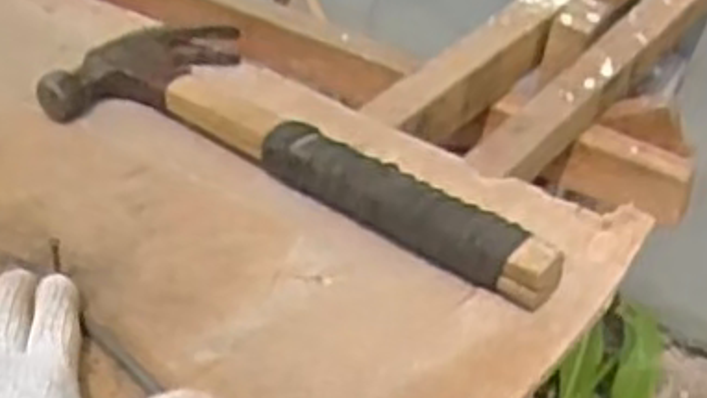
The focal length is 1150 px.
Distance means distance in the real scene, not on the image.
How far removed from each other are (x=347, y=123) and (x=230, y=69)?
9.7 cm

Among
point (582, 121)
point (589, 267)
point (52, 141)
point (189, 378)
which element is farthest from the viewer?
point (582, 121)

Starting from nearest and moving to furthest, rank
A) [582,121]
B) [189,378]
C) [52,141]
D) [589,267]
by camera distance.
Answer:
1. [189,378]
2. [589,267]
3. [52,141]
4. [582,121]

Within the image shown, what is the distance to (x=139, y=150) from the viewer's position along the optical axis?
0.719m

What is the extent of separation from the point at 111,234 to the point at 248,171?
9.7 cm

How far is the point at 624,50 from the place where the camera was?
1.031 meters

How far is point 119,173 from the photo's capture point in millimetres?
702

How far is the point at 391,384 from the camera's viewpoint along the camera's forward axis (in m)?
0.578

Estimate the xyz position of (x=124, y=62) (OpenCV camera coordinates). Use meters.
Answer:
(-0.150, -0.089, 0.757)

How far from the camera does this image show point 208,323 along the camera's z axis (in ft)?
1.988

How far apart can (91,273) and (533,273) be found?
0.781ft

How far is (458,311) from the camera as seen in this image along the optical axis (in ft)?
2.035

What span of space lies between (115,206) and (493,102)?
454mm

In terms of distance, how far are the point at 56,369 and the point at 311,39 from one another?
25.88 inches

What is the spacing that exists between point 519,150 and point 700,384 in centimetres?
67.0

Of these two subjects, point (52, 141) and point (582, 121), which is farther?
point (582, 121)

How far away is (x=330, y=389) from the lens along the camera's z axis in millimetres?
574

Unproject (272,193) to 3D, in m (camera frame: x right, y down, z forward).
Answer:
(-0.048, -0.003, 0.687)

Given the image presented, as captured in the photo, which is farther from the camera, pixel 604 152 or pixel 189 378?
pixel 604 152

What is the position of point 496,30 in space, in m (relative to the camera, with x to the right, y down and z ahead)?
(0.125, -0.147, 1.031)

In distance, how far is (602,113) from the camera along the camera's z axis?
3.367 ft

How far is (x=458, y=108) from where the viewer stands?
3.255 ft
